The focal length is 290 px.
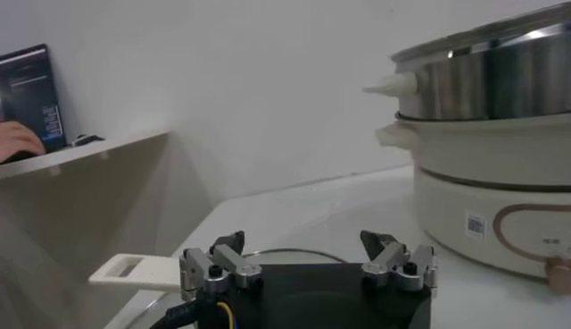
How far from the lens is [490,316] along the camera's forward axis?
0.24m

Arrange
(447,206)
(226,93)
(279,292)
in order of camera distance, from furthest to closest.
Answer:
(226,93) → (447,206) → (279,292)

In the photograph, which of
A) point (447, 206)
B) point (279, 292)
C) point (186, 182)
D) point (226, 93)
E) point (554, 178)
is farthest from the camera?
point (186, 182)

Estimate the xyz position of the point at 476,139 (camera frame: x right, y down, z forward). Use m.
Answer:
(0.163, -0.024, 0.251)

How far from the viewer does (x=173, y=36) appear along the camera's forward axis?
0.64m

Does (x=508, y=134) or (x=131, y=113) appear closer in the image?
(x=508, y=134)

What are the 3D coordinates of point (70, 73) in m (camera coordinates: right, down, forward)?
(-0.525, -0.224, 0.696)

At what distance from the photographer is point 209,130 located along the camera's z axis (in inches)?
27.29

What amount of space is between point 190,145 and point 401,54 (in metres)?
0.54

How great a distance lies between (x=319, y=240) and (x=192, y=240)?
0.25 meters

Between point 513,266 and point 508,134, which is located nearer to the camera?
point 508,134

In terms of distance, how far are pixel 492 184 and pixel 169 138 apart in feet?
2.16

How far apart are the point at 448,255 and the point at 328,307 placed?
251mm

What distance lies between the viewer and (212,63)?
650 millimetres

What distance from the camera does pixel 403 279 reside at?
149mm

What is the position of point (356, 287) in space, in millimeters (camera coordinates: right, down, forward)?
(35, 61, 149)

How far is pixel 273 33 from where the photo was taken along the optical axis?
2.024 feet

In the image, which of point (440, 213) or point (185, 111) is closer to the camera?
point (440, 213)

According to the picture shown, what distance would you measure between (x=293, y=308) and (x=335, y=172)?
564 millimetres

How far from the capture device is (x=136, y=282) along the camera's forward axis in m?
0.26

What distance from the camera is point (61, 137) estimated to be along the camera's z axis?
0.70 m

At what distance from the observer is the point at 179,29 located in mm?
637

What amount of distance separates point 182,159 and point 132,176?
0.15 metres
